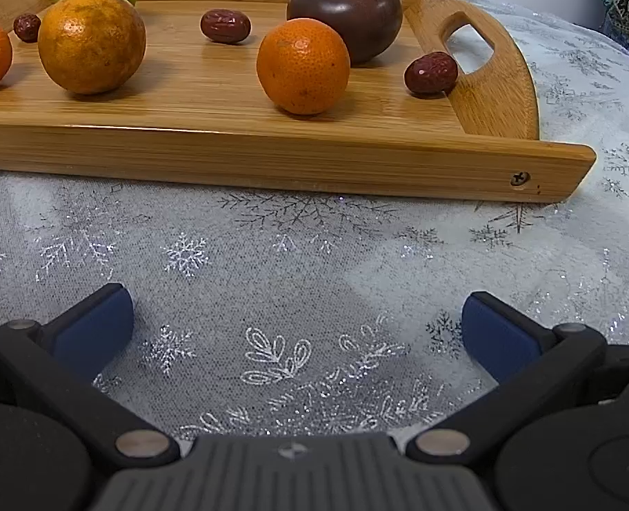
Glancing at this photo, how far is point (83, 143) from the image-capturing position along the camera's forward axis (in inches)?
7.03

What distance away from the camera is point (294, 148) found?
0.588 feet

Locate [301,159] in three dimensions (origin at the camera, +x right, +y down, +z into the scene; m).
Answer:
(-0.005, -0.034, 0.183)

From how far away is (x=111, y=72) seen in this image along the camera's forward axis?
0.21 meters

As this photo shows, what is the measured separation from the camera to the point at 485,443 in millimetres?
61

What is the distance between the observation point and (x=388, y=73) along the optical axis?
0.27 meters

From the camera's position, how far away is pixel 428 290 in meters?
0.17

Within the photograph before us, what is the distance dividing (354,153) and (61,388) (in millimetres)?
135

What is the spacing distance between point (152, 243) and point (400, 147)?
0.307 ft

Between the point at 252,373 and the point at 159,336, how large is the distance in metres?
0.03

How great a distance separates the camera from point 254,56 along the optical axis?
0.911ft

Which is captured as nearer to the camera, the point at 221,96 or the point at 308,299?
the point at 308,299

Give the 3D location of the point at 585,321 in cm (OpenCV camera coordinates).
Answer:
(9.1, 2.5, 15.7)

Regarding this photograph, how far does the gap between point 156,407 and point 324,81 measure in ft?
0.47

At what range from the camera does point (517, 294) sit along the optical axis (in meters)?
0.17

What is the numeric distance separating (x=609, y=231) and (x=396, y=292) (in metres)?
0.10

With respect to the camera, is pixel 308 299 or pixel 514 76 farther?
pixel 514 76

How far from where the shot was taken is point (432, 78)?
0.790ft

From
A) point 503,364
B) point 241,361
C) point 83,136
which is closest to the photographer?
point 503,364

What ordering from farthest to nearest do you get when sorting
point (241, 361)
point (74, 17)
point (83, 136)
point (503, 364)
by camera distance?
point (74, 17) → point (83, 136) → point (241, 361) → point (503, 364)

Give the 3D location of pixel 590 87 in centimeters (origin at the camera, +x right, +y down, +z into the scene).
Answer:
(20.2, -11.3, 31.9)

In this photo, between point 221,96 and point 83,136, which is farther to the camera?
point 221,96
